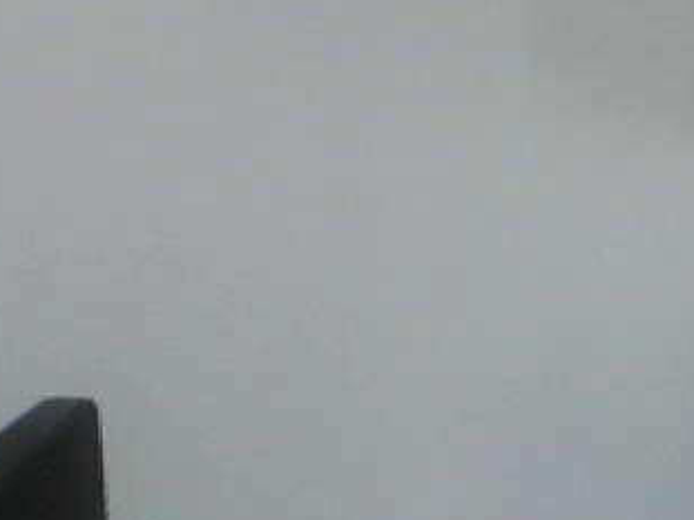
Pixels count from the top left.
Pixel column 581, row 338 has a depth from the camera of 40.6 cm.
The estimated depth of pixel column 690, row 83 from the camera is 48.2 cm.
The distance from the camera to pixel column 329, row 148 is 46.3 cm.
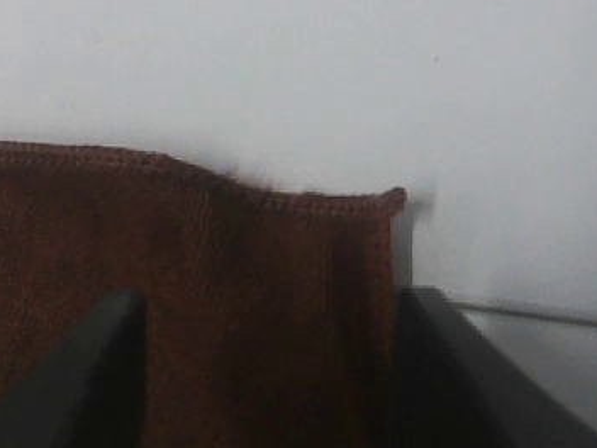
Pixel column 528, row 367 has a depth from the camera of 15.1 cm.
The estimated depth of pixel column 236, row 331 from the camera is 16.5 cm.
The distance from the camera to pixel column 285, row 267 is 16.9 cm.
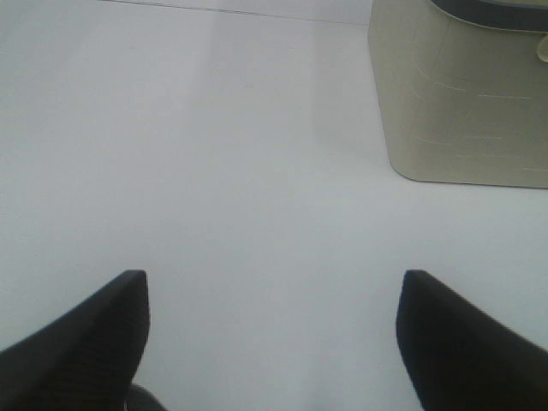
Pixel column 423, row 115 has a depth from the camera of 40.1 cm.
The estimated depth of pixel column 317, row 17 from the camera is 67.9 cm.
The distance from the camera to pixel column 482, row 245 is 41.7 cm.
